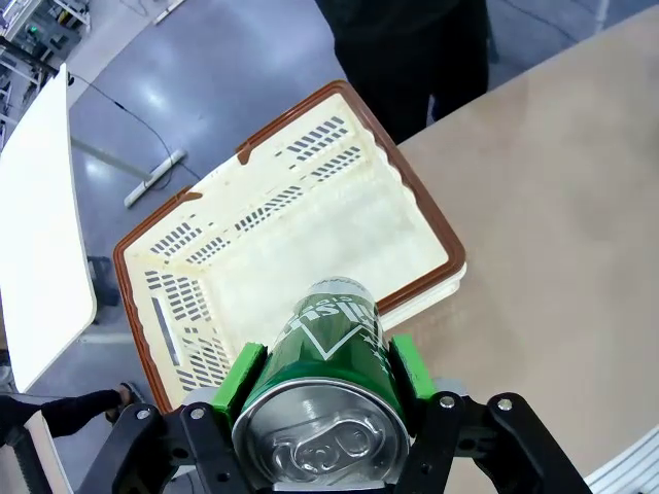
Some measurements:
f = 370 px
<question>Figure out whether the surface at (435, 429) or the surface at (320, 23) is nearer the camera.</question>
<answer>The surface at (435, 429).</answer>
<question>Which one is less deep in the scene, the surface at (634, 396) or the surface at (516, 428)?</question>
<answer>The surface at (516, 428).</answer>
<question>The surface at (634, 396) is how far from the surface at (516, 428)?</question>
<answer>Around 51.5 cm.</answer>
